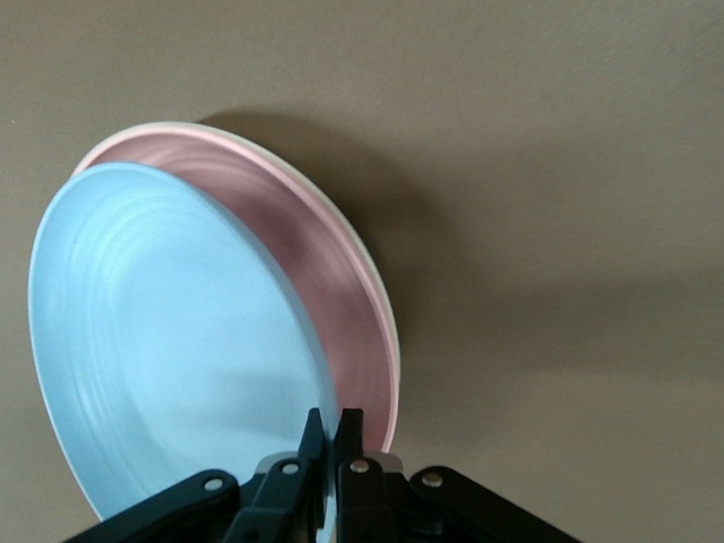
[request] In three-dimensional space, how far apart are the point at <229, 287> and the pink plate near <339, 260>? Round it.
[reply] I get 2 in.
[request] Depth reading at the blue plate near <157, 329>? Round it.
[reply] Estimated at 8 in.
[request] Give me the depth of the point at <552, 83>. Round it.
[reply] I'd say 6 in.
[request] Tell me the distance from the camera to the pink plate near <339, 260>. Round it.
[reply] I'd estimate 7 in.
